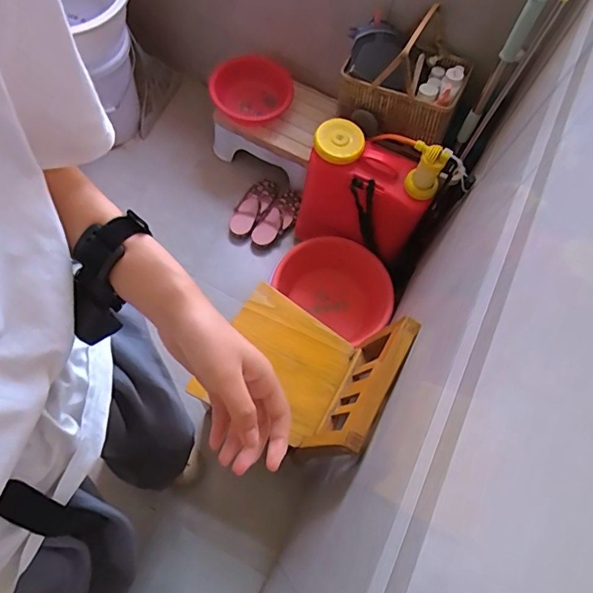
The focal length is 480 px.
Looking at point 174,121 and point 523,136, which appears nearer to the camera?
point 523,136

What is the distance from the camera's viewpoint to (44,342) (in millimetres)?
354

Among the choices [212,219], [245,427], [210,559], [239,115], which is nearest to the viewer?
[245,427]

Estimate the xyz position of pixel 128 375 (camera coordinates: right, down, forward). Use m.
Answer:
(-0.196, 0.091, 0.572)

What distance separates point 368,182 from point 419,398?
23.03 inches

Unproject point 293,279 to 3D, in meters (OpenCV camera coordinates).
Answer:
(-0.008, -0.057, 1.538)

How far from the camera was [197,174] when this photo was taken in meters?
1.681

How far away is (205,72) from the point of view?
1.750m

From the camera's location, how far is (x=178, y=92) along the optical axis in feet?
5.895

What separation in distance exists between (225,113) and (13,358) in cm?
123.7

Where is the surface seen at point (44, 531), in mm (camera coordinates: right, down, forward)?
(-226, 211, 449)

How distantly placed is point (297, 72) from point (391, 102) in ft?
1.587

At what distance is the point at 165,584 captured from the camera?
1.187 m

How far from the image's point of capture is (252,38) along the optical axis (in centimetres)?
153.3

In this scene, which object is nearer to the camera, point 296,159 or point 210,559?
point 210,559

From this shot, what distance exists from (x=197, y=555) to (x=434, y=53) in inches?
54.87

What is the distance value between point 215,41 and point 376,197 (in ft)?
2.868

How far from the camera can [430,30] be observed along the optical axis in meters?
1.212

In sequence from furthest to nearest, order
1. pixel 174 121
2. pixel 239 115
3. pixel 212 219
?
pixel 174 121, pixel 212 219, pixel 239 115

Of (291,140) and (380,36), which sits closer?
(380,36)

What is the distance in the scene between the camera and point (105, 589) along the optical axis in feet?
3.200

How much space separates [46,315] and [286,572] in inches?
42.38

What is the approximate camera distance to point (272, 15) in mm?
1417
